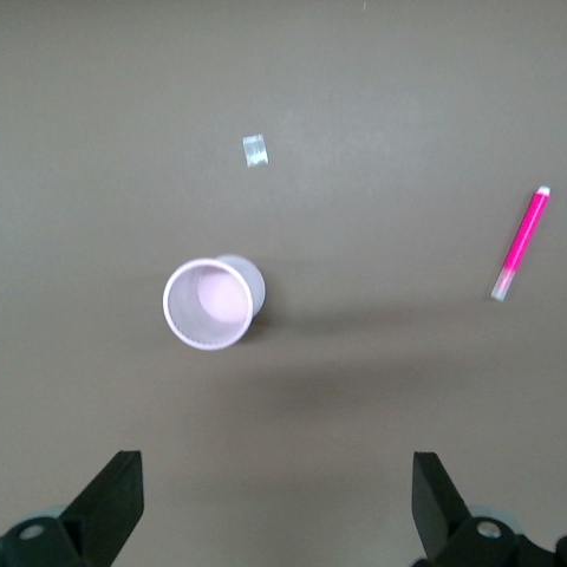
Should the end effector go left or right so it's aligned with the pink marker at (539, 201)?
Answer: right
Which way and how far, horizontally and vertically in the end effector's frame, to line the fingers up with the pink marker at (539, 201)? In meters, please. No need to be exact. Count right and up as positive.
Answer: 0.26, 0.13
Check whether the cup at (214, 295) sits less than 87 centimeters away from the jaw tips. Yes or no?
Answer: Yes
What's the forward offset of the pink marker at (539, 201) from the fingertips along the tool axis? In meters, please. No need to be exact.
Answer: 0.34
